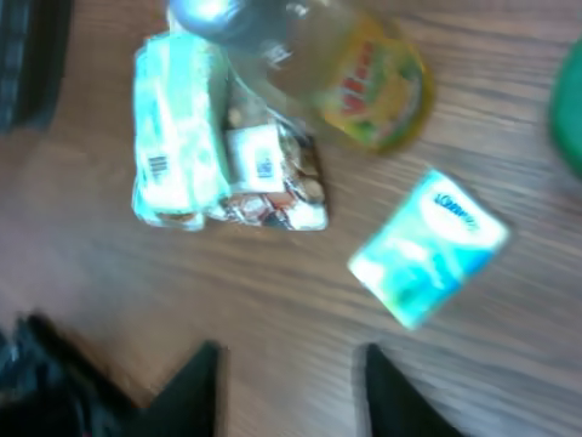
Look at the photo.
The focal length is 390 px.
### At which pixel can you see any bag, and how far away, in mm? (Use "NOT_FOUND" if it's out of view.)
(209, 145), 250 mm

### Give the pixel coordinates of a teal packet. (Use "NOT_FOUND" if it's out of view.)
(429, 247)

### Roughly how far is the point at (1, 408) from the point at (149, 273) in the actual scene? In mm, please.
158 mm

